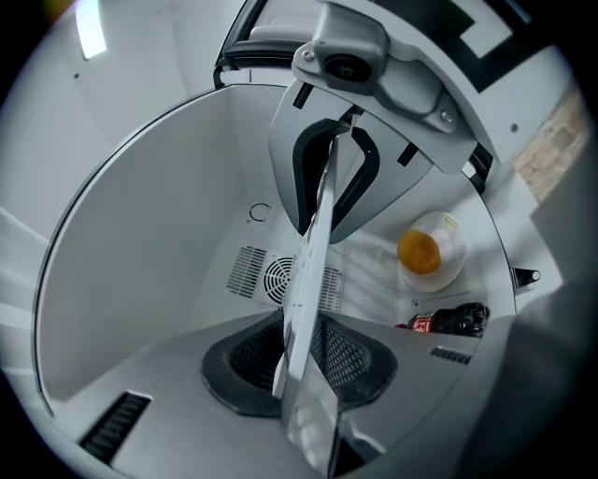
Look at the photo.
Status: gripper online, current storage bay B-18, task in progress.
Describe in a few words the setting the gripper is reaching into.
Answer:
A rounded, pale grey compartment
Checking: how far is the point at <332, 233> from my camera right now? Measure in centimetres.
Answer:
10.7
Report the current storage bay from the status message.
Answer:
Bay B-18
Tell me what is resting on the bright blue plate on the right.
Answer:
The plate is white, not blue, and a round orange item is on it.
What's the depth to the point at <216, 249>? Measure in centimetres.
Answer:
22.7
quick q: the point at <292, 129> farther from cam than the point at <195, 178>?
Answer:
No.
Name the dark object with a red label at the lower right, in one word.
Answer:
Bottle
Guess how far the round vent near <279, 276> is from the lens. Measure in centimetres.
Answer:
22.9
